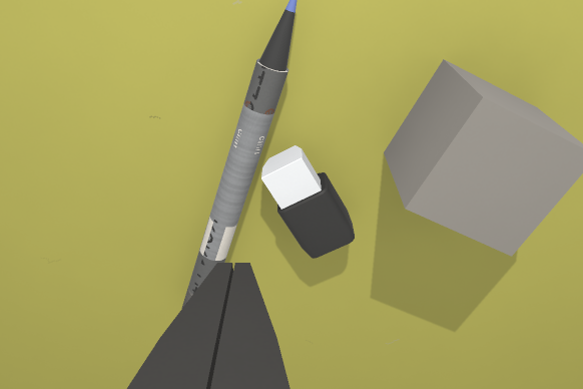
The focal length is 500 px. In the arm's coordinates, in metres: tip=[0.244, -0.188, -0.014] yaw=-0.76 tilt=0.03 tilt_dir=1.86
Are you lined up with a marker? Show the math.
Marker: pixel (245, 148)
Going straight down, the gripper lands at: (254, 150)
Gap right in the image ≈ -0.004 m
Gap up in the image ≈ 0.001 m
Image right, in the arm's axes = (cos(yaw), sin(yaw)) = (cos(-0.76), sin(-0.76)) = (0.725, -0.689)
Image up, in the arm's axes = (-sin(yaw), cos(yaw)) = (0.689, 0.725)
Move = gap right * image right + gap up * image up = -0.004 * (0.725, -0.689) + 0.001 * (0.689, 0.725) = (-0.002, 0.003) m
Goal = tip + move = (0.244, -0.188) + (-0.002, 0.003) = (0.242, -0.185) m
Distance to move = sqrt((-0.002)^2 + 0.003^2) = 0.004 m
Lined up (within 0.02 m)? 0.004 < 0.02, so yes
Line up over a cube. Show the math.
Cube: pixel (482, 159)
Going straight down, the gripper lands at: (254, 150)
Gap right in the image ≈ 0.068 m
Gap up in the image ≈ 0.011 m
Image right, in the arm's axes = (cos(yaw), sin(yaw)) = (cos(-0.76), sin(-0.76)) = (0.725, -0.689)
Image up, in the arm's axes = (-sin(yaw), cos(yaw)) = (0.689, 0.725)
Move = gap right * image right + gap up * image up = 0.068 * (0.725, -0.689) + 0.011 * (0.689, 0.725) = (0.057, -0.039) m
Goal = tip + move = (0.244, -0.188) + (0.057, -0.039) = (0.301, -0.227) m
Distance to move = sqrt(0.057^2 + (-0.039)^2) = 0.069 m
Lined up to begin with (within 0.02 m)? 0.069 >= 0.02, so no
